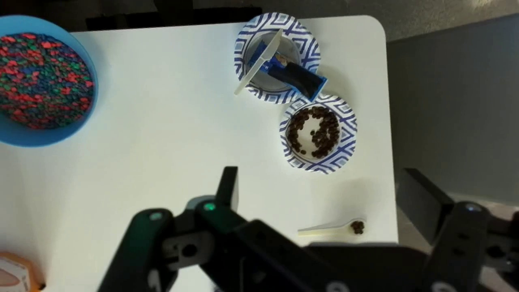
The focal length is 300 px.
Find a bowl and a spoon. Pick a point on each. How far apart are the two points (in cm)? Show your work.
Bowl: pixel (44, 137), depth ≈ 43.7 cm
Spoon: pixel (329, 231), depth ≈ 57.7 cm
Offset in the image plane ≈ 48.2 cm
Depth offset = 57.7 - 43.7 = 14.0 cm
Distance = sqrt(offset in the image plane^2 + depth offset^2) = sqrt(48.2^2 + 14.0^2) = 50.2 cm
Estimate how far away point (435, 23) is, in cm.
135.0
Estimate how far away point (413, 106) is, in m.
0.888
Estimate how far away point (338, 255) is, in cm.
9.1
